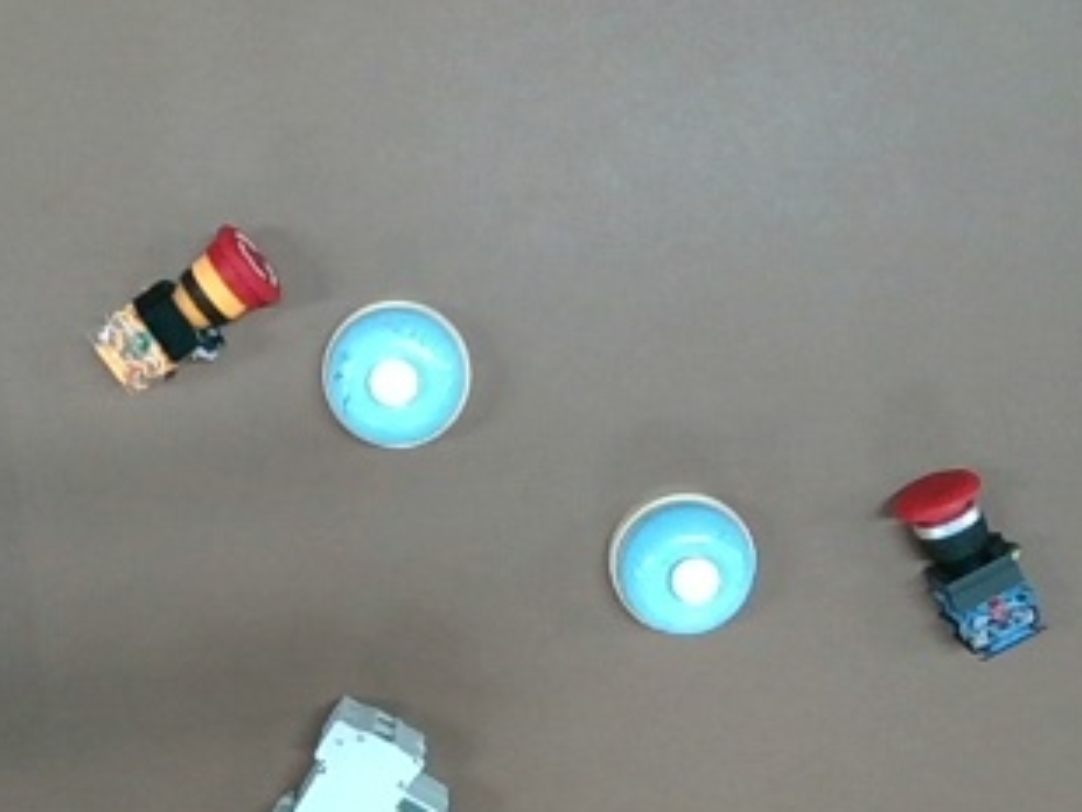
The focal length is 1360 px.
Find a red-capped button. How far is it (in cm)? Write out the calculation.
Location: (936, 495)
Edge pixels: (896, 519), (977, 479)
Span in pixels = √((977 − 896)² + (519 − 479)²) = 90 px
Physical span ≈ 3.8 cm
Distance = focal length × physical span / span in pixels = 1360 × 3.8 / 90 = 57.4 cm
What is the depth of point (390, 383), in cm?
56.8
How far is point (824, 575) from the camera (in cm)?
61.4
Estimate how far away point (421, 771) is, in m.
0.630
